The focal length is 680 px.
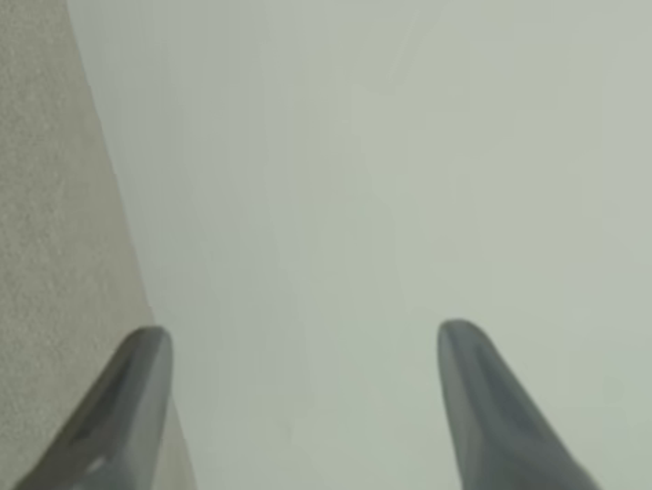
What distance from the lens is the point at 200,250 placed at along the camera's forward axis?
0.69 m

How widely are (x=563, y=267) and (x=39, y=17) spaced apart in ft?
1.85

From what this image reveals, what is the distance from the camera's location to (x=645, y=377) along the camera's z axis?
2.615ft

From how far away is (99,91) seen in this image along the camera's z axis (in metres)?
0.61

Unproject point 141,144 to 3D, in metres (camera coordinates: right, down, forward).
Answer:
(-0.173, -0.093, 0.637)

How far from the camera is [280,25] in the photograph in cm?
58.9

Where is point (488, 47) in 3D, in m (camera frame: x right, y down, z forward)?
(0.142, -0.172, 0.603)

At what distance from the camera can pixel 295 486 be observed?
878mm

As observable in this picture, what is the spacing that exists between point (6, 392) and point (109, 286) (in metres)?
0.13

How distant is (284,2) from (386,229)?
9.33 inches

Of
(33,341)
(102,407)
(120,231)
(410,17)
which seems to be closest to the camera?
(102,407)

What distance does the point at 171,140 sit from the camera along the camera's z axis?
2.087 ft

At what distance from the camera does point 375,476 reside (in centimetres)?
87.0

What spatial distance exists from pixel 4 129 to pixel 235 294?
0.45m

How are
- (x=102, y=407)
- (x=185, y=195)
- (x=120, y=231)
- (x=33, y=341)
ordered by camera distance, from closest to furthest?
(x=102, y=407) < (x=33, y=341) < (x=120, y=231) < (x=185, y=195)

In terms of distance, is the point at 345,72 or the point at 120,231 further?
the point at 345,72

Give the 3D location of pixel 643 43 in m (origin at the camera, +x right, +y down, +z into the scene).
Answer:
(0.281, -0.179, 0.607)

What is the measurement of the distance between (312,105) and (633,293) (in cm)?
41.1

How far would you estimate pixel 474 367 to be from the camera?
94 millimetres

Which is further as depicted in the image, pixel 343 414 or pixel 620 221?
pixel 343 414

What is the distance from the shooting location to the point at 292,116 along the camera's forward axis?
628mm

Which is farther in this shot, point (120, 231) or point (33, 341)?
point (120, 231)

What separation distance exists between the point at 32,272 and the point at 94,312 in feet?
0.24
